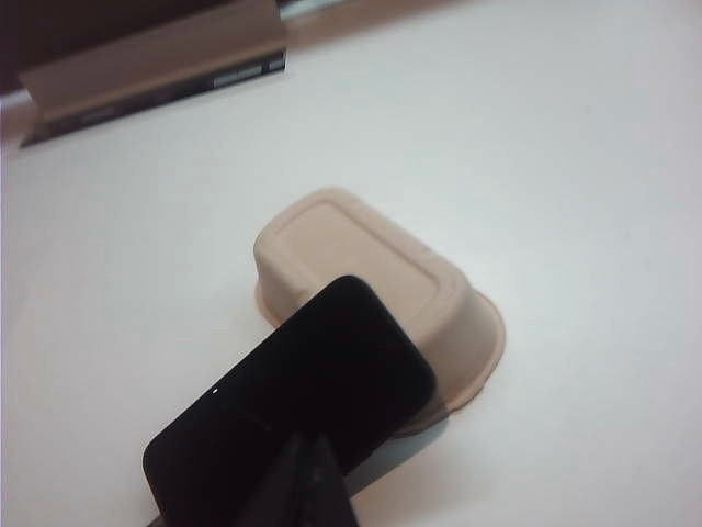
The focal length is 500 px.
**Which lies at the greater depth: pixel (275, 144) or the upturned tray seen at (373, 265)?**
pixel (275, 144)

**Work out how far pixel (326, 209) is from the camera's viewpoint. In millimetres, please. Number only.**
350

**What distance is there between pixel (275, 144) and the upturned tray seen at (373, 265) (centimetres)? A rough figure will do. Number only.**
26

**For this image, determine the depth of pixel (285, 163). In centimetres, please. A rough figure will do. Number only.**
49

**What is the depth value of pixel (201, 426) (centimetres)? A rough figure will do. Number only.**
27

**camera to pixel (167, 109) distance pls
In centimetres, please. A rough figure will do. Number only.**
63

